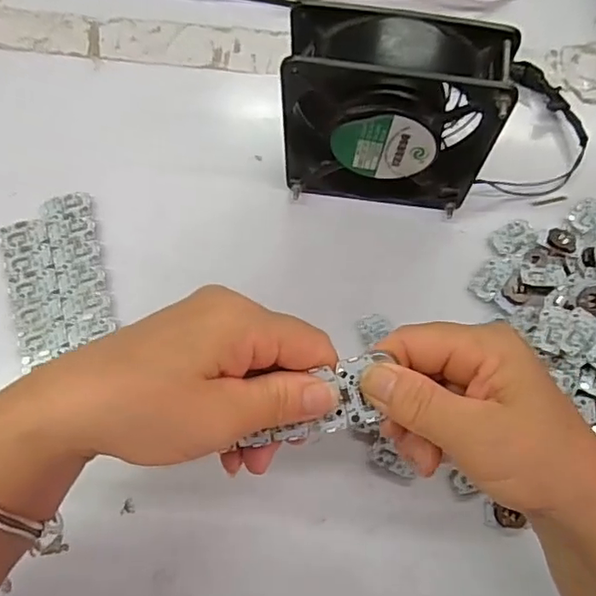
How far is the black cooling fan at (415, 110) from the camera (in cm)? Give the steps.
Endpoints: (280, 99), (517, 99)
Physical span ≈ 14.2 cm
Apparent span = 517 - 280 = 237 px
Focal length ≈ 560 px
Depth = focal length × physical span / apparent span = 560 × 14.2 / 237 = 33.6 cm
